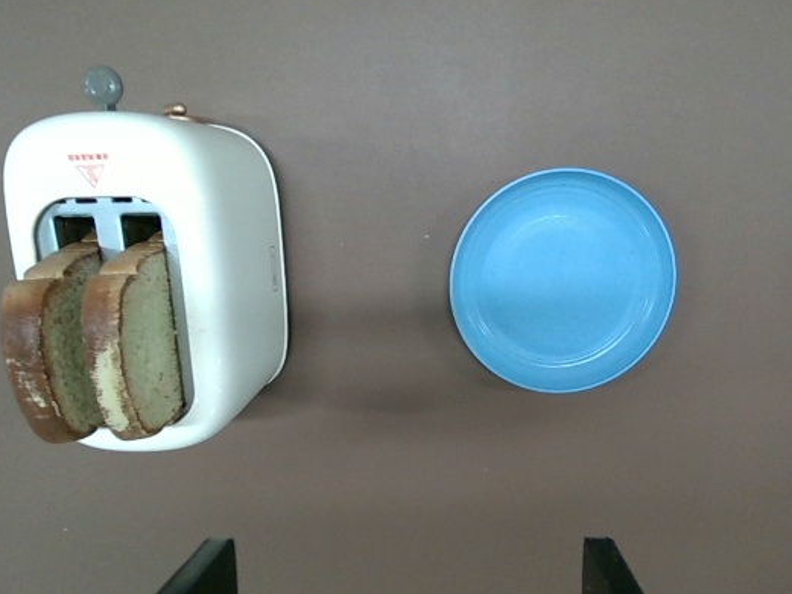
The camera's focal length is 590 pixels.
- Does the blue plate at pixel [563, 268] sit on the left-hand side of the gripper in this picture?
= no
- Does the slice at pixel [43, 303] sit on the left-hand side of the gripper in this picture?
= yes
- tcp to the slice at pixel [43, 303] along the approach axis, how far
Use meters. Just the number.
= 0.150
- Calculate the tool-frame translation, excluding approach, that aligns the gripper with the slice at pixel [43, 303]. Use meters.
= 0.204 left, 0.063 up
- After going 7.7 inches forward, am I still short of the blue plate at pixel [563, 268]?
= yes
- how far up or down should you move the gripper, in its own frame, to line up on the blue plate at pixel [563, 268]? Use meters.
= 0.084 up
